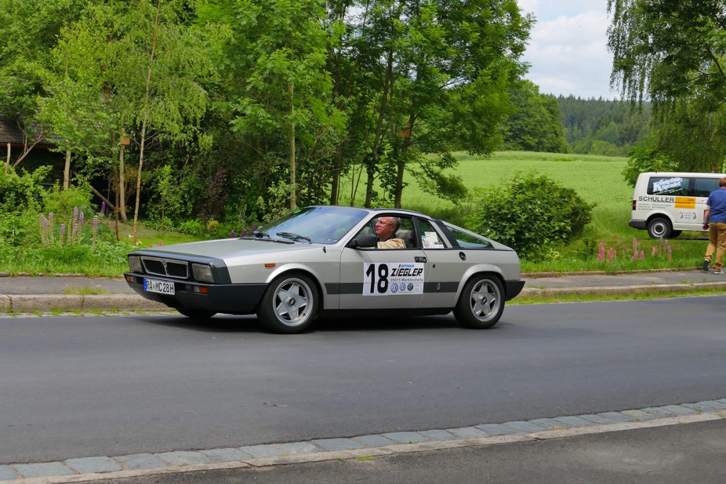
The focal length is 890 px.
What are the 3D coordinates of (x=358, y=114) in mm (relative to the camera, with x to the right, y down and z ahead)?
(-165, -4921, 34312)

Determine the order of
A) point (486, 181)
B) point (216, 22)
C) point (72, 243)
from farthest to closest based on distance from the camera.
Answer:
point (486, 181) > point (216, 22) > point (72, 243)

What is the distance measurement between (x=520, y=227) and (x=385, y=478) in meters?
17.7

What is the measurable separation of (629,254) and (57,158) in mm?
25858

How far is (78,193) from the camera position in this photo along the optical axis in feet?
57.0

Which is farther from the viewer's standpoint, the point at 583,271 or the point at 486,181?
the point at 486,181

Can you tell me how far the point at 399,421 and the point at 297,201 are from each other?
25732mm

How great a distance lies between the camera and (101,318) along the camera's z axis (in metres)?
10.2

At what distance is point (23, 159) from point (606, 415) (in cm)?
3783

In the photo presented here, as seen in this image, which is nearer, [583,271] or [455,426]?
[455,426]

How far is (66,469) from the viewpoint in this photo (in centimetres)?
456

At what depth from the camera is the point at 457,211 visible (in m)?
41.7

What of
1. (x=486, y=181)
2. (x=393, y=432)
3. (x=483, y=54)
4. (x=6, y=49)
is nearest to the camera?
(x=393, y=432)

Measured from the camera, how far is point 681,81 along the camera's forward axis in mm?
28234

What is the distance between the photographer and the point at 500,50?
35094 mm

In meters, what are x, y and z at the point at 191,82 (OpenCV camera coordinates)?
(-4.95, -4.63, 25.73)

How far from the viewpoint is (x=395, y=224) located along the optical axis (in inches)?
432

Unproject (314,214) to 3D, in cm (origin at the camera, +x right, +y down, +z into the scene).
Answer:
(-60, -34, 1109)

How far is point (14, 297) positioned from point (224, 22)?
676 inches

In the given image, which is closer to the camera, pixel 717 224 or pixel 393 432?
pixel 393 432

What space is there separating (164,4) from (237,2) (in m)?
3.52

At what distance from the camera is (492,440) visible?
226 inches

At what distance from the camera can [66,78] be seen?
27047 mm
